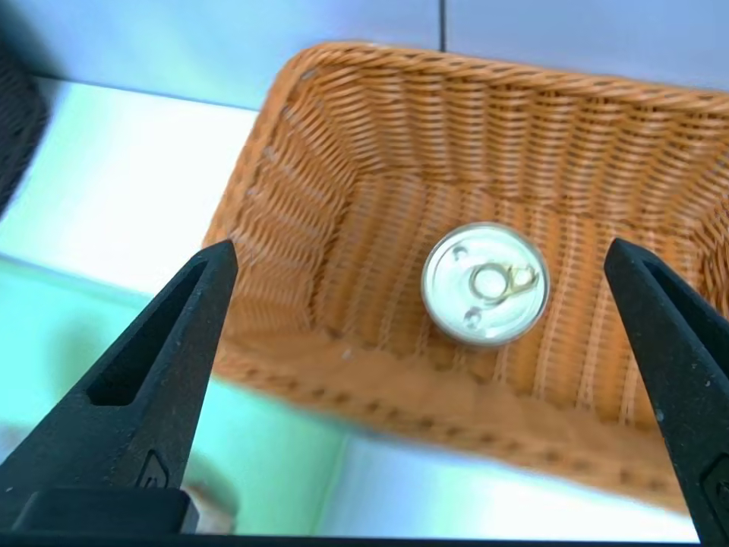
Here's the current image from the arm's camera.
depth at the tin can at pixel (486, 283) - 26.4 centimetres
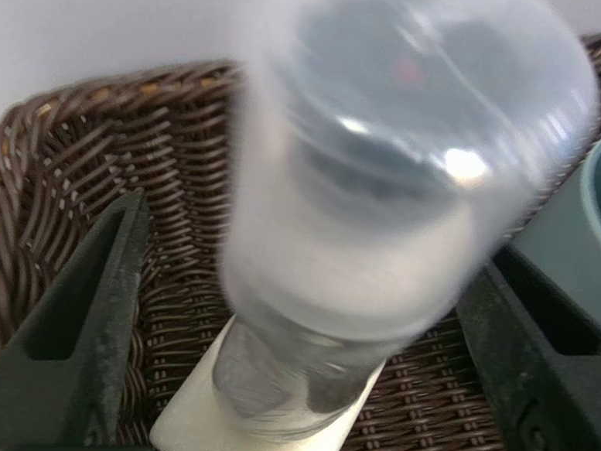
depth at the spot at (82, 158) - 17.2 centimetres
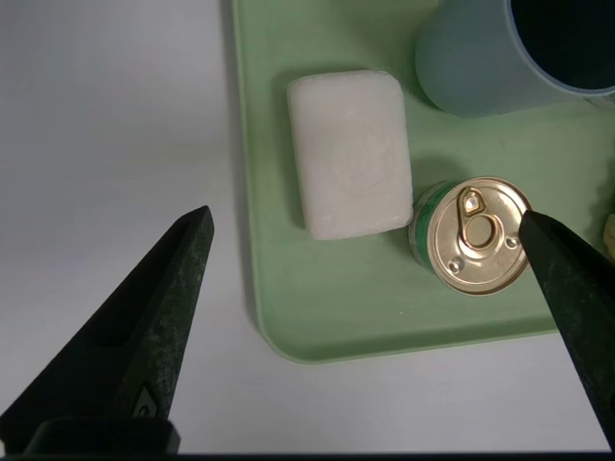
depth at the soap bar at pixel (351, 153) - 21.4 centimetres
